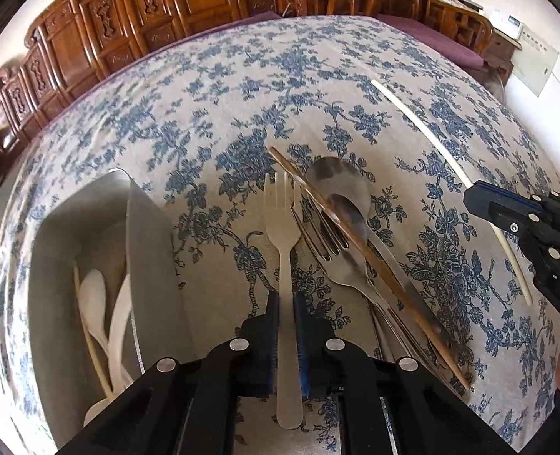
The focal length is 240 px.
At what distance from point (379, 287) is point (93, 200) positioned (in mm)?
206

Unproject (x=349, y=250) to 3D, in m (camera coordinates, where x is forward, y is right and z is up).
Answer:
(0.140, 0.043, -0.014)

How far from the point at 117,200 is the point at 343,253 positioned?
6.33 inches

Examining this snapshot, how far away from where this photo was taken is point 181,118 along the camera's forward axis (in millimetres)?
224

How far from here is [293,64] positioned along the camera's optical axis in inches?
10.09

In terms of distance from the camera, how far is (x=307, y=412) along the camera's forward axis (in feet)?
0.332

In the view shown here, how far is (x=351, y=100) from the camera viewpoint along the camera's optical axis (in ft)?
0.685

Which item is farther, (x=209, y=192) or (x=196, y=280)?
(x=209, y=192)

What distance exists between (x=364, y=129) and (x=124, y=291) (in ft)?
0.729

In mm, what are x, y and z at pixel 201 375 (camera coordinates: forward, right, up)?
(59, -24, -45)

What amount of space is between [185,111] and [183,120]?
0.67 inches

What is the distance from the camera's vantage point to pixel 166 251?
0.464 feet

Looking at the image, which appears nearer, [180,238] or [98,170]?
[180,238]

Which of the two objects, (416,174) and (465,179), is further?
(416,174)

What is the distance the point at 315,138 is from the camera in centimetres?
18.6

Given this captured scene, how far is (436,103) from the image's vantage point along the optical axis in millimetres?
206

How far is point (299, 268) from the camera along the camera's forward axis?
140mm

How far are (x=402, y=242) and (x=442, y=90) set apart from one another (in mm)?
255

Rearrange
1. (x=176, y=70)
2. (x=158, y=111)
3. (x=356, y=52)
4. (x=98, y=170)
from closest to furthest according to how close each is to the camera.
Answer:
(x=98, y=170) → (x=158, y=111) → (x=356, y=52) → (x=176, y=70)

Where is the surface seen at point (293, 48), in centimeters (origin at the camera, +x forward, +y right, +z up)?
(28.5, 1.8, 27.3)

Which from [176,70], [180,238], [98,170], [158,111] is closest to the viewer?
[180,238]

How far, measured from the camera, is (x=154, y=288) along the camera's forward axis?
0.108 meters

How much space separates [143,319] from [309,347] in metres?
0.072
